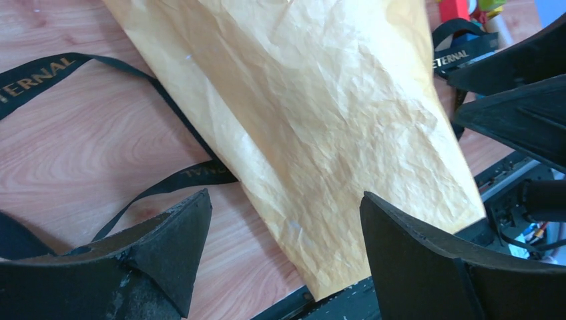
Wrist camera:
**Question:** After a horizontal flip of this frame, like a selfie preview, where would the black strap @ <26, 80> appear: right or left?
**Answer:** Right

**Question:** Would tapping the black strap @ <26, 80> from the left move it closer to the middle of the image?
**Answer:** Yes

